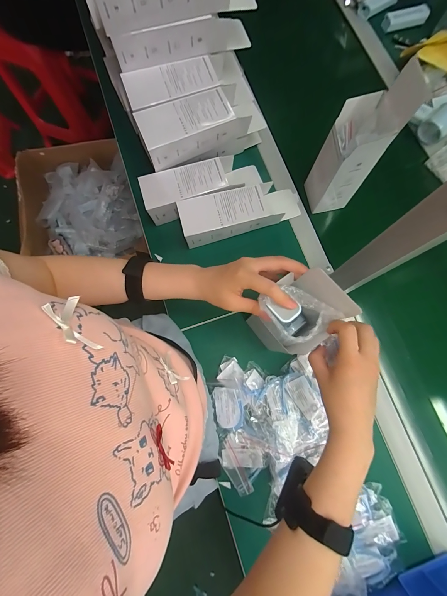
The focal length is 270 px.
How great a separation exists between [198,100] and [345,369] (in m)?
0.487

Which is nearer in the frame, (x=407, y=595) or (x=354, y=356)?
(x=354, y=356)

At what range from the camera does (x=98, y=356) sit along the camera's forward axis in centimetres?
19.1

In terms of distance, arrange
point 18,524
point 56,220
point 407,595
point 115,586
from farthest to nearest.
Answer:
point 56,220
point 407,595
point 115,586
point 18,524

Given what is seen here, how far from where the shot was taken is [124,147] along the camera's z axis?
0.581m

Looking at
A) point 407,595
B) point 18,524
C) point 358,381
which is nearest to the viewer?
point 18,524

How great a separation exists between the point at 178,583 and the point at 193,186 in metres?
0.648

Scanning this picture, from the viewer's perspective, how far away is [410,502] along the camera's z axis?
19.56 inches

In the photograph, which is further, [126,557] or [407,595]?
[407,595]

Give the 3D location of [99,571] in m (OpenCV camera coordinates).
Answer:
(-0.065, 0.143, 0.139)

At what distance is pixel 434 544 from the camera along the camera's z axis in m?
0.433

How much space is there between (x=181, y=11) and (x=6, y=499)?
599 millimetres

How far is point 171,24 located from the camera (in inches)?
16.40

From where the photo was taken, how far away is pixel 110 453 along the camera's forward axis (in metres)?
0.174

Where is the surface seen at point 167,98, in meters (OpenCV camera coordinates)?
(-0.098, -0.349, 0.466)

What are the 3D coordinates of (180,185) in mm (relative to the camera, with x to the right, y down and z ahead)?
(-81, -214, 504)

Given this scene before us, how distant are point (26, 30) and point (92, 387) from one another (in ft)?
5.116

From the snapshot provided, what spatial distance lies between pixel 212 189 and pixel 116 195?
781mm

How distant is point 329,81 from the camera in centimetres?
89.3

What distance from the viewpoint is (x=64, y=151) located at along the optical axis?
113.8 cm

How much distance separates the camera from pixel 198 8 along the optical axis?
1.336 feet

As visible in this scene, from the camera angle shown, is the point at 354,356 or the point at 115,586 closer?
the point at 115,586

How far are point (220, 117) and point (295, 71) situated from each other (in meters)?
0.705
